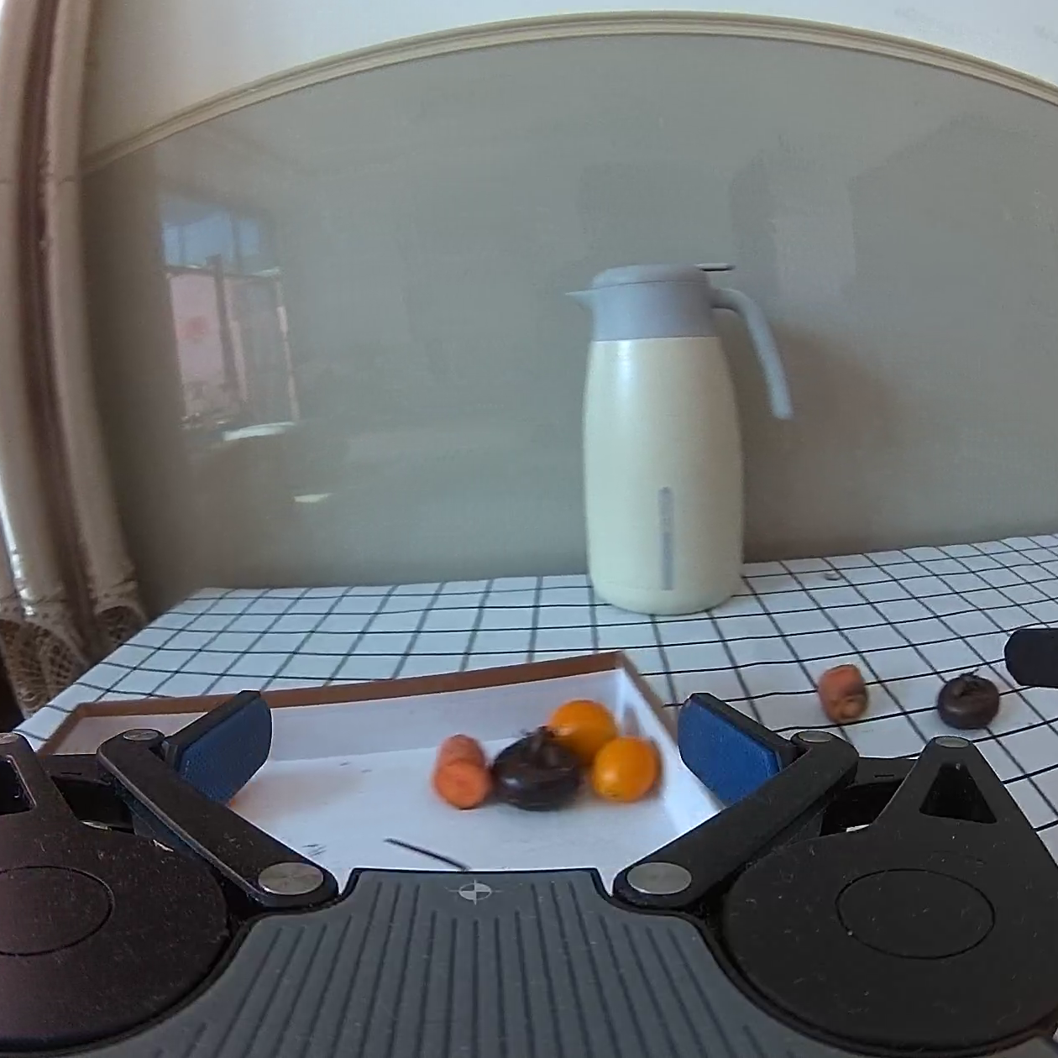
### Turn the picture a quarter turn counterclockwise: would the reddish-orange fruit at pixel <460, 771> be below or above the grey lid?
below

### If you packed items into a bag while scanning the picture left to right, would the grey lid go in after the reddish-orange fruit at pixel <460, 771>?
yes

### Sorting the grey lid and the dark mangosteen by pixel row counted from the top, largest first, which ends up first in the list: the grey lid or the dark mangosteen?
the dark mangosteen

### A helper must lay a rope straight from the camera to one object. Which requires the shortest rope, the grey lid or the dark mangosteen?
the dark mangosteen

